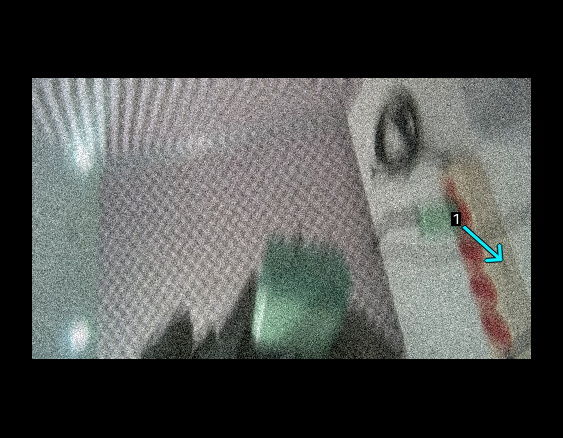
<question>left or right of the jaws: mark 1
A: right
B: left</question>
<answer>A</answer>
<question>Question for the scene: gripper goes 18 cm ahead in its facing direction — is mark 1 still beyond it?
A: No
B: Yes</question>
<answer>A</answer>
